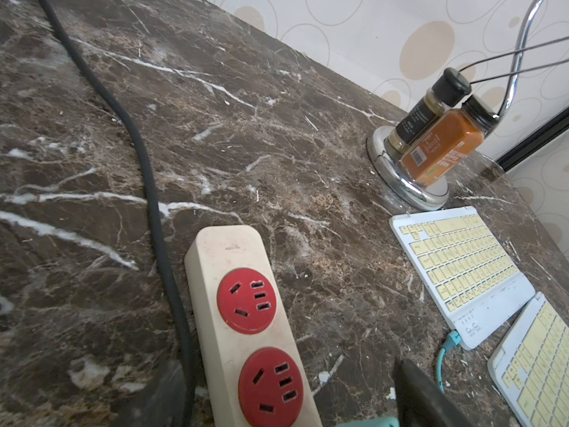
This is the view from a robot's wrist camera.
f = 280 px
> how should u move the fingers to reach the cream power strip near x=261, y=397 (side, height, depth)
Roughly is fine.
left 0.01 meters, down 0.05 meters and forward 0.02 meters
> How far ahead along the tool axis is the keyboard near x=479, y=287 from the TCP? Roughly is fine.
approx. 0.21 meters
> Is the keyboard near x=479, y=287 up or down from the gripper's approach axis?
down
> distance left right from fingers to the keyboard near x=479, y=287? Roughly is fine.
right 0.24 meters
